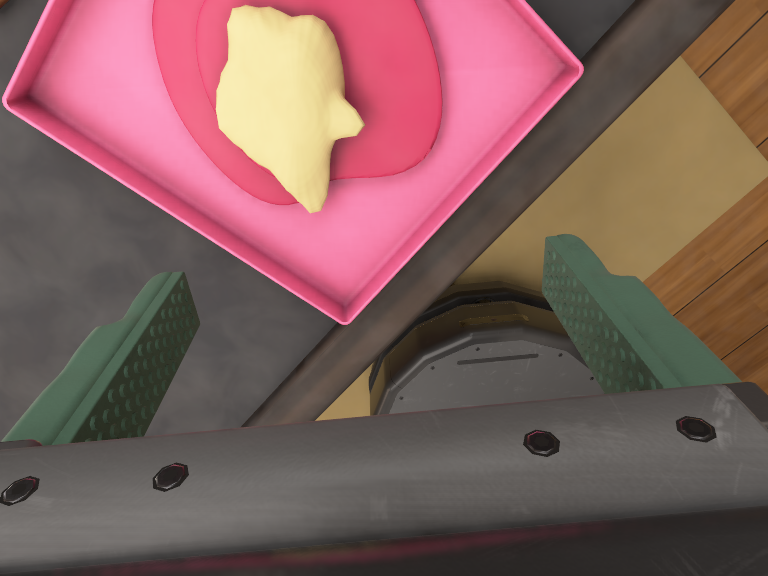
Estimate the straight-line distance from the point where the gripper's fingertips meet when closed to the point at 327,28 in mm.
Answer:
201

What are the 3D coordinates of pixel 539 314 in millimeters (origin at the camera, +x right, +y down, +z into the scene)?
(330, 56, 1095)

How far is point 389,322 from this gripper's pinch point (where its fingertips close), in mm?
251

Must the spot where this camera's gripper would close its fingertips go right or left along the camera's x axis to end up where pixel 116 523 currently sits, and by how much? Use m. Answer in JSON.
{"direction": "left", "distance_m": 0.028}

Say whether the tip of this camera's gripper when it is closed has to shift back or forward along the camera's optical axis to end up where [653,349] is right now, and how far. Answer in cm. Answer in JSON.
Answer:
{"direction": "back", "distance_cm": 5.9}

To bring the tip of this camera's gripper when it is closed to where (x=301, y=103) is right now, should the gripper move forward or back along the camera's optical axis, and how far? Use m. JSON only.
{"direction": "forward", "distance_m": 0.138}

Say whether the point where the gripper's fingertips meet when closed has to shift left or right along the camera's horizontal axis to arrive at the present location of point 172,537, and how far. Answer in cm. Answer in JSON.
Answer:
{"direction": "left", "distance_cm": 2.0}

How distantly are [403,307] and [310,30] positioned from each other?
206 millimetres

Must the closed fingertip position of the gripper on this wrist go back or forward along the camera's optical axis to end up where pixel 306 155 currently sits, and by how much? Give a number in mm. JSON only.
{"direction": "forward", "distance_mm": 159}

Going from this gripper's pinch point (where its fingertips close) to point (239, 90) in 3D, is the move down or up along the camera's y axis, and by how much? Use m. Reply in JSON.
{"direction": "up", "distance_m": 0.116}

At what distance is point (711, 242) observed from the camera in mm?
1225

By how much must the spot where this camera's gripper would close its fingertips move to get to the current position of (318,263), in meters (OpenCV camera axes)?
(-0.045, -0.017, 0.234)

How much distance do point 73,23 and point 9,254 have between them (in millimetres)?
185

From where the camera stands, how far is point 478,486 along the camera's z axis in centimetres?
6.4

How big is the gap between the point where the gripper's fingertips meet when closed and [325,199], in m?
0.199

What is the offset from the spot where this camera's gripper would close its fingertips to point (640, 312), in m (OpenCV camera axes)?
(0.063, 0.008, -0.047)

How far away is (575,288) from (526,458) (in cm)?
7.9

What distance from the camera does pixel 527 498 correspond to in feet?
0.204

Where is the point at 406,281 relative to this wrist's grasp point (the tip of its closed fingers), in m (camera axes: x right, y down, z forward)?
(0.022, -0.003, 0.232)

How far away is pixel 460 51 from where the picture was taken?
0.330 meters
